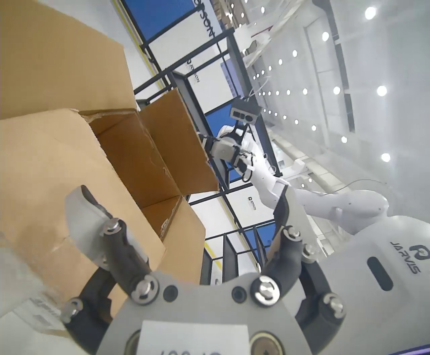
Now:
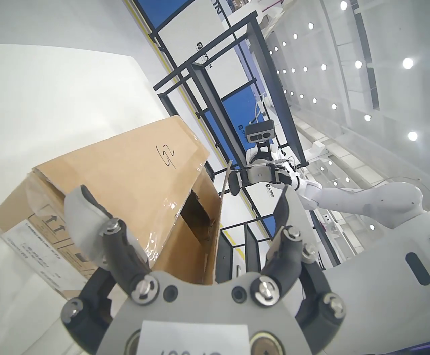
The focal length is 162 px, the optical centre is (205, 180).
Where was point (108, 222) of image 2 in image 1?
on the gripper
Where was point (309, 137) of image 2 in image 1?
[291, 155]
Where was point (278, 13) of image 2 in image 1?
[266, 39]
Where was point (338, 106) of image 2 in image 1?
[318, 127]
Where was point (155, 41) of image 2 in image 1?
[145, 52]
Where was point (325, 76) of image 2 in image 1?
[306, 99]
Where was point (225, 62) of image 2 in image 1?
[211, 77]
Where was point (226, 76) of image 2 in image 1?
[211, 92]
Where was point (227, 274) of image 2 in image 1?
hidden
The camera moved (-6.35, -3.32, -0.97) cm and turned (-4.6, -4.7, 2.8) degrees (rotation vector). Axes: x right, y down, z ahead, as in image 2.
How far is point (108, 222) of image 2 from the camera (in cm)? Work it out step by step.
In image 1: it moves with the camera, so can't triangulate
Depth by eye ≈ 8.1 cm
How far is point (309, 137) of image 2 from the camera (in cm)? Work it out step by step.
In image 1: (291, 155)
Lens distortion: small
Without the rotation = (291, 155) rotated by (4.6, 4.7, -2.8) degrees = (309, 135)
Shift in y = 135 - 137 = -2 px, too small to triangulate
Depth by eye ≈ 524.9 cm
